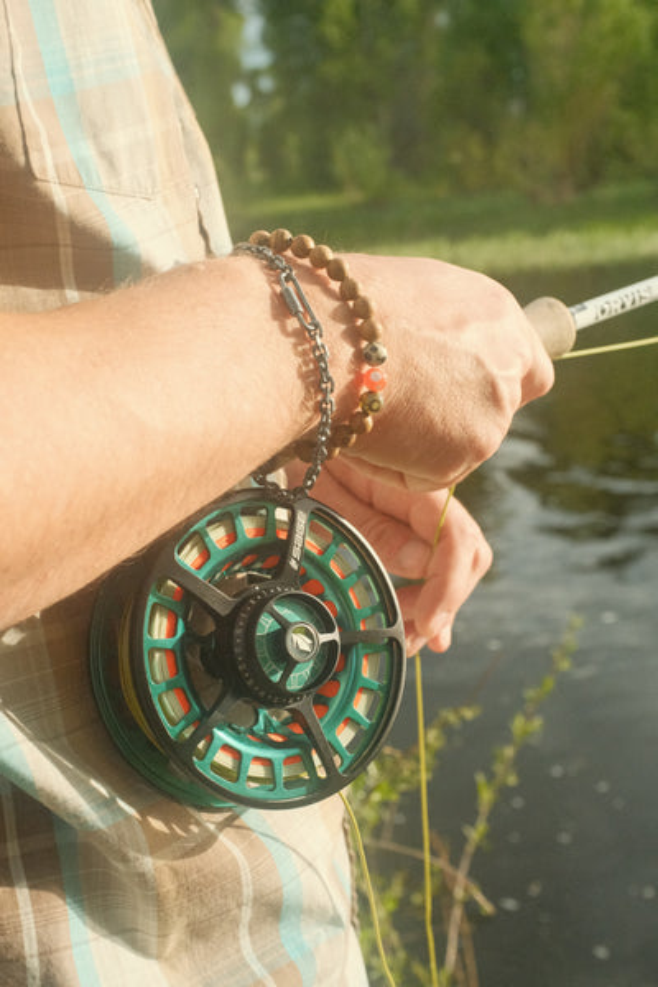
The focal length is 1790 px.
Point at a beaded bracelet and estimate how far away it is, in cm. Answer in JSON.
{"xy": [364, 331], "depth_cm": 54.6}
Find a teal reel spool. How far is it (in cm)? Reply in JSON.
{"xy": [252, 655], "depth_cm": 54.7}
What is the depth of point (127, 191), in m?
0.572
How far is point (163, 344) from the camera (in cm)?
49.0
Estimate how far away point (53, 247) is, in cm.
55.4
